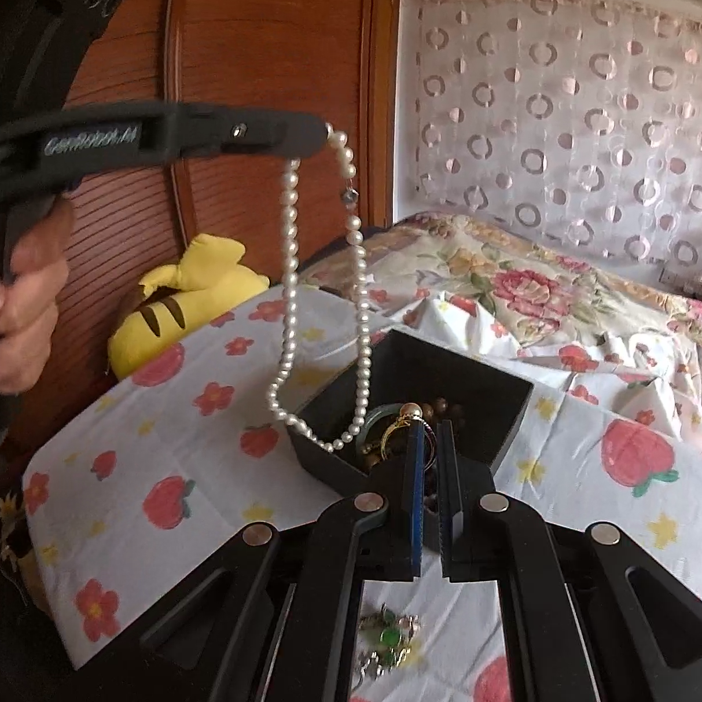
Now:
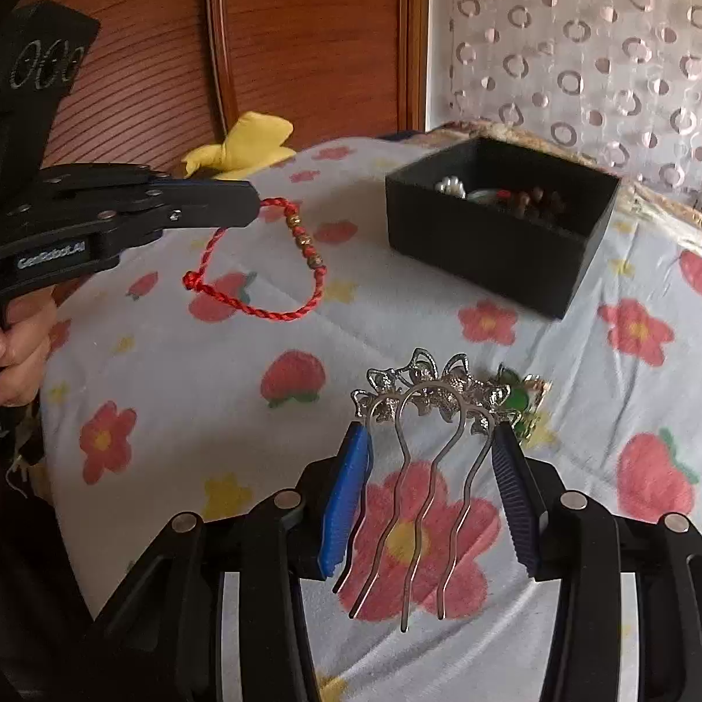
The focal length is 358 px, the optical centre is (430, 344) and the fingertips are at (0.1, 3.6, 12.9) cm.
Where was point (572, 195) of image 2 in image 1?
[478, 404]
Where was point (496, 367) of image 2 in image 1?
[380, 604]
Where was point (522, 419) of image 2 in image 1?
[393, 651]
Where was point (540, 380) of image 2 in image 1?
[413, 620]
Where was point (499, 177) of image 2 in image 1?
[408, 384]
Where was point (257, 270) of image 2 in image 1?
[194, 478]
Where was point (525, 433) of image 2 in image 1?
[394, 661]
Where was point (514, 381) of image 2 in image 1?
[392, 620]
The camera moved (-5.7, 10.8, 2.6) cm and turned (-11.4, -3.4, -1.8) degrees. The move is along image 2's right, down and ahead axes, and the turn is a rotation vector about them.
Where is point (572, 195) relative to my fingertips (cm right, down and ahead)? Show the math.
Match in image 1: (478, 404)
Lens distortion: too large to triangulate
Estimated depth ≈ 25.1 cm
Right of the camera ≈ 11.4 cm
Down from the camera ≈ -11.9 cm
Offset = (right, down, depth) − fingertips = (11.4, -11.9, 25.1) − (0.1, 3.6, 12.9) = (11.3, -15.5, 12.2) cm
Would the fingertips close on that exact spot? no
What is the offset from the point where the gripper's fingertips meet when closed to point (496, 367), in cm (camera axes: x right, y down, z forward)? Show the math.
Match in image 1: (380, 604)
Lens distortion: too large to triangulate
Estimated depth ≈ 18.1 cm
Right of the camera = (x − centre x) × depth ÷ focal length = (496 − 430) × 18.1 ÷ 358 = 3.3 cm
Down from the camera = (y − centre y) × depth ÷ focal length = (367 − 344) × 18.1 ÷ 358 = 1.2 cm
Offset = (right, down, depth) − fingertips = (3.3, 1.2, 18.1) − (0.1, 3.6, 12.9) = (3.2, -2.4, 5.2) cm
Would the fingertips close on that exact spot? no
